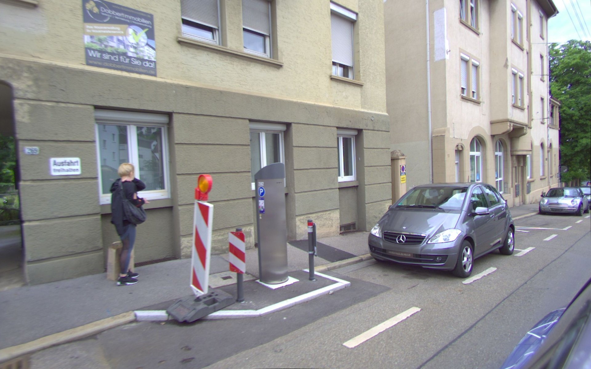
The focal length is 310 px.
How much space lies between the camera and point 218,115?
5.86 meters

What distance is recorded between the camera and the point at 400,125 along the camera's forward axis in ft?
47.1

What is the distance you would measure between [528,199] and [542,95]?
29.3 ft

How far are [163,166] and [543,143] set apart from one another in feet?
94.0

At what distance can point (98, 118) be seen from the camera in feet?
16.0

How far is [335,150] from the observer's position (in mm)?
8058

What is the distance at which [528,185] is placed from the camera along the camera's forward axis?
67.6 ft

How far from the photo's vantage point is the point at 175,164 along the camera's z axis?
17.7ft

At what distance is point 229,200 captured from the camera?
19.7 feet

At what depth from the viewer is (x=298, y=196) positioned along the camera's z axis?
23.6ft

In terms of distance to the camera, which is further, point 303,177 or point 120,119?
point 303,177

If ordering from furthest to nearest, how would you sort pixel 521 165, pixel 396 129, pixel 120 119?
pixel 521 165 → pixel 396 129 → pixel 120 119

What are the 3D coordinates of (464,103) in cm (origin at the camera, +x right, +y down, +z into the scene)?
(785, -338, 1385)

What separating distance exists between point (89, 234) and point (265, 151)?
13.4ft

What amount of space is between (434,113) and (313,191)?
8.48 meters

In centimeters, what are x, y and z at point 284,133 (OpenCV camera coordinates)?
(-17, -110, 732)

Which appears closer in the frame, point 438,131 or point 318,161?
point 318,161

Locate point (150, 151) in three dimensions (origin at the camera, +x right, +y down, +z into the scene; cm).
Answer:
(-265, -53, 572)

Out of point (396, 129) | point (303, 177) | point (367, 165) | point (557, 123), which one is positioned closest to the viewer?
point (303, 177)

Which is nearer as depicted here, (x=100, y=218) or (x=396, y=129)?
(x=100, y=218)

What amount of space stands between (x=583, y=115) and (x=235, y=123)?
42607mm

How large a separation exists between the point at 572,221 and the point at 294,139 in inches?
493

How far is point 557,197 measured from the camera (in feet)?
51.5
